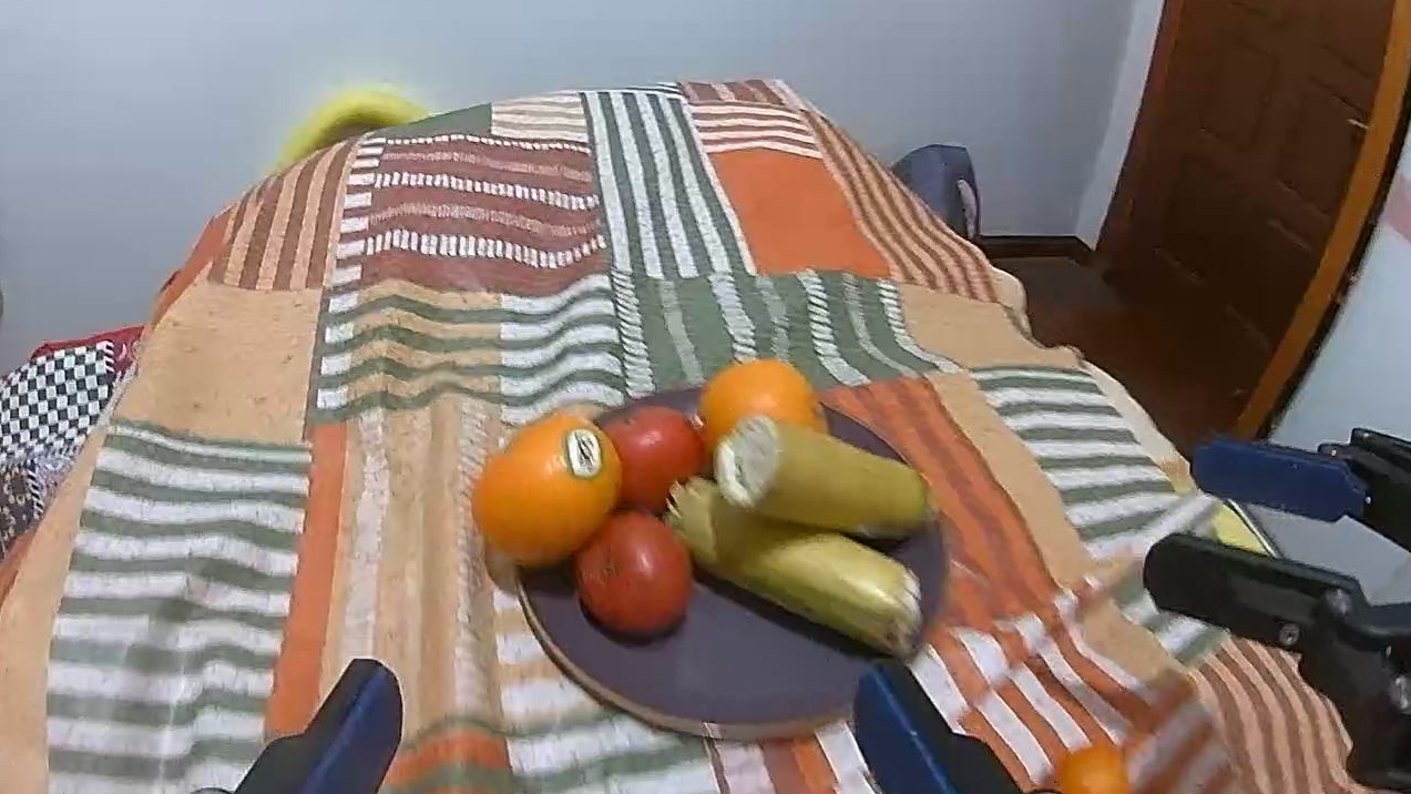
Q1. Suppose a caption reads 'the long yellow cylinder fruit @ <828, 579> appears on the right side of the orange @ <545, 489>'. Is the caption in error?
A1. no

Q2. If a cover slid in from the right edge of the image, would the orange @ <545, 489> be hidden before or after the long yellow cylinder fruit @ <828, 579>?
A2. after

